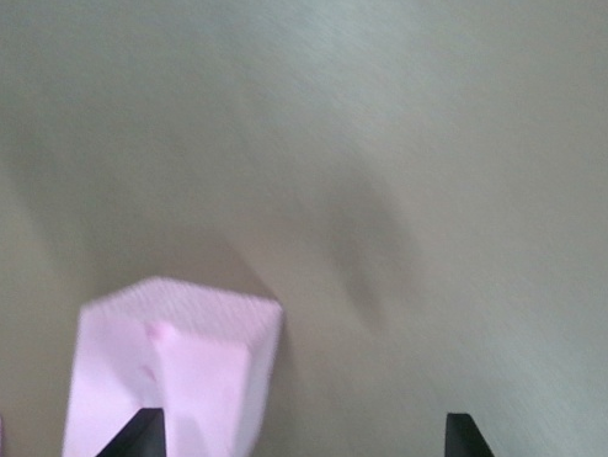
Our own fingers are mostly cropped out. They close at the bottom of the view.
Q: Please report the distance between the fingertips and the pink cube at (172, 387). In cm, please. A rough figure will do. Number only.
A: 5
